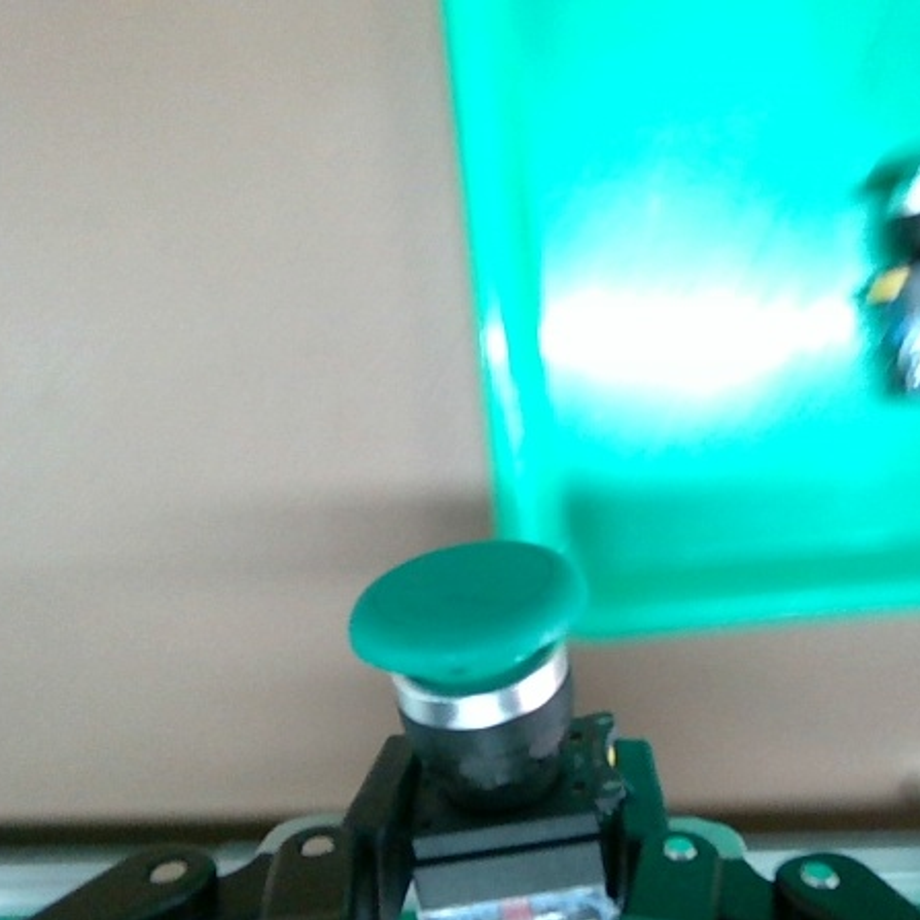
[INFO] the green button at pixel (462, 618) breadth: 36mm
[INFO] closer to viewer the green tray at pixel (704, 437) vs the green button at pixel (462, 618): The green button
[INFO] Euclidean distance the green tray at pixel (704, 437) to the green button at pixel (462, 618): 180mm
